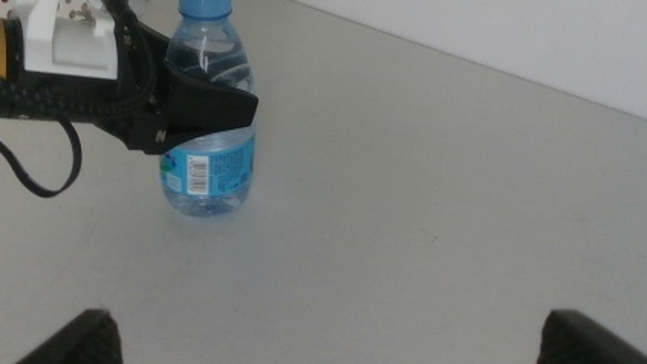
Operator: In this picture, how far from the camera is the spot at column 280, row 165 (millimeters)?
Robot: 540 mm
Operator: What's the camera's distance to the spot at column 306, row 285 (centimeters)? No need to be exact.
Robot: 45 cm
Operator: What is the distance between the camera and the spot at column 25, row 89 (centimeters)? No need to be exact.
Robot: 34 cm
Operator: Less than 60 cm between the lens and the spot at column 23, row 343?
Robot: yes
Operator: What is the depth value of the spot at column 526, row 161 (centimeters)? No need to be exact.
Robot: 55 cm
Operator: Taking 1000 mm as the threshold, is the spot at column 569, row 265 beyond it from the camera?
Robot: no
